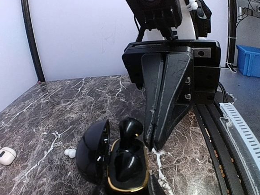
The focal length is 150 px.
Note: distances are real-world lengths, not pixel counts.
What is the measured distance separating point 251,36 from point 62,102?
98.2 centimetres

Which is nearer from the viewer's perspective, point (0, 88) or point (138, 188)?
point (138, 188)

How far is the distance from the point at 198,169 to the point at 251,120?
0.721ft

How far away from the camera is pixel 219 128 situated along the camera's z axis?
1.008 feet

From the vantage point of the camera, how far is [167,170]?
9.17 inches

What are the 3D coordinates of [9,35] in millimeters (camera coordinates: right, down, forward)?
(-572, -305, 532)

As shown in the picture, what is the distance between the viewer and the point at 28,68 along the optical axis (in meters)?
0.694

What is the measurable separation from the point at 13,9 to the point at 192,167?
938 millimetres

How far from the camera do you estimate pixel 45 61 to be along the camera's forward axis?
2.477 feet

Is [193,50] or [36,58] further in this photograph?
[36,58]

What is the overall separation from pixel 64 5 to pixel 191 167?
0.798 metres

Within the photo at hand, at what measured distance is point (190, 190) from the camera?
0.192 m

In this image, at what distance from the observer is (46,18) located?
0.640 m

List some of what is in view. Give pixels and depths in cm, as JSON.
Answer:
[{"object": "black earbud", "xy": [130, 127], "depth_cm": 10.3}]

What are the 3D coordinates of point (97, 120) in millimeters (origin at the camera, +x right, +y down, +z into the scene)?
(-83, 58, 383)

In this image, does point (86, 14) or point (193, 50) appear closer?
point (193, 50)

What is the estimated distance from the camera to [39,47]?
717 millimetres

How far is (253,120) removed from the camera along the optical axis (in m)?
0.299
